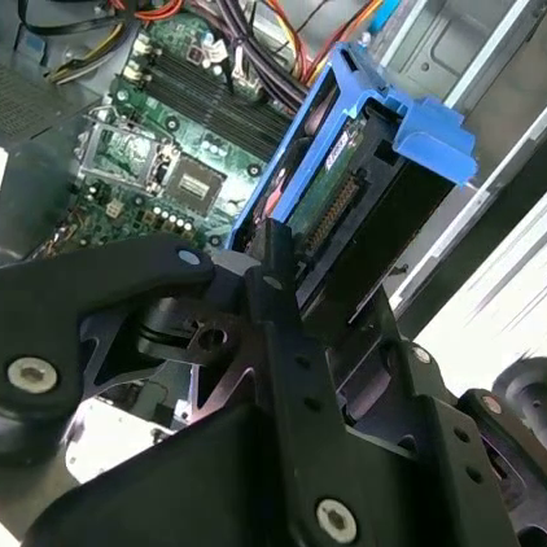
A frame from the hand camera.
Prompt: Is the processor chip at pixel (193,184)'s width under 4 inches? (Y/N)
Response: Y

